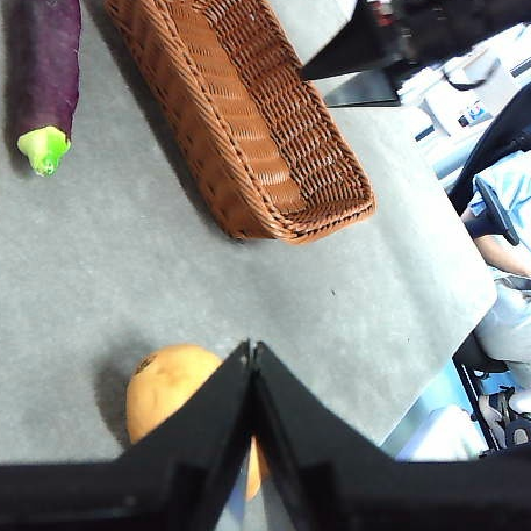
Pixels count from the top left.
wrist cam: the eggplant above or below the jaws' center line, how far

up by 6.8 centimeters

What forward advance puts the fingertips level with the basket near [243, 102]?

43.1 centimeters

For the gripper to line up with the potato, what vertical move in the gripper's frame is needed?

down by 7.8 centimeters

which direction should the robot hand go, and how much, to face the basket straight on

left by 0.8 centimeters; up by 2.8 centimeters

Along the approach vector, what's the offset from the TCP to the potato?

9.5 centimeters

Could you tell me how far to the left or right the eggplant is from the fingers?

left by 12.1 centimeters

